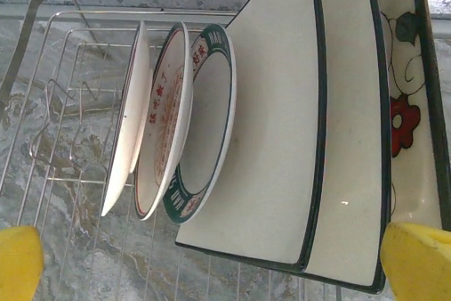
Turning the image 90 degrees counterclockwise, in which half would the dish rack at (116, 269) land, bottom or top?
bottom
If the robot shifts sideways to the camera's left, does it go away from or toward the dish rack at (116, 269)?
toward
